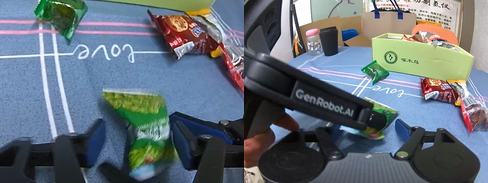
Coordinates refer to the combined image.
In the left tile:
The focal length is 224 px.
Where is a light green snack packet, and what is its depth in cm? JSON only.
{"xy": [146, 135], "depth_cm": 13.9}
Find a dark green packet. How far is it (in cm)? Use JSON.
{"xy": [62, 12], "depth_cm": 19.7}
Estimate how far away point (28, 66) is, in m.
0.174
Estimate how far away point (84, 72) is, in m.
0.196
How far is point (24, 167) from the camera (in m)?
0.069
